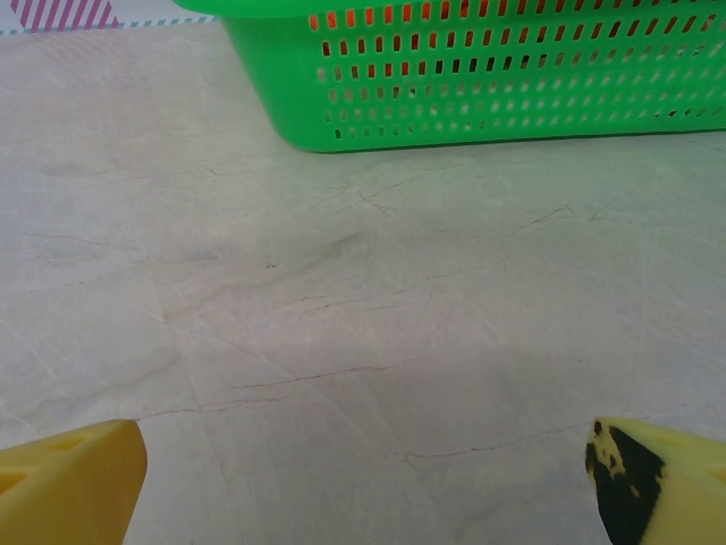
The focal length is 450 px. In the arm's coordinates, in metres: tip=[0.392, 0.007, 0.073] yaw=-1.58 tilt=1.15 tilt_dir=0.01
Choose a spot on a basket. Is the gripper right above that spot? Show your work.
Basket: at (477, 80)
Where the gripper would land: (372, 508)
Offset right in the image: about 0.052 m
Offset up in the image: about 0.162 m
Image right, in the arm's axes = (cos(yaw), sin(yaw)) = (cos(-1.58), sin(-1.58)) = (-0.009, -1.000)
Image up, in the arm's axes = (-sin(yaw), cos(yaw)) = (1.000, -0.009)
Move = offset right * image right + offset up * image up = 0.052 * (-0.009, -1.000) + 0.162 * (1.000, -0.009) = (0.162, -0.053) m
Target = tip + move = (0.392, 0.007) + (0.162, -0.053) = (0.554, -0.046) m
Distance to move = sqrt(0.162^2 + (-0.053)^2) = 0.170 m
Lined up (within 0.02 m)? 0.170 >= 0.02, so no
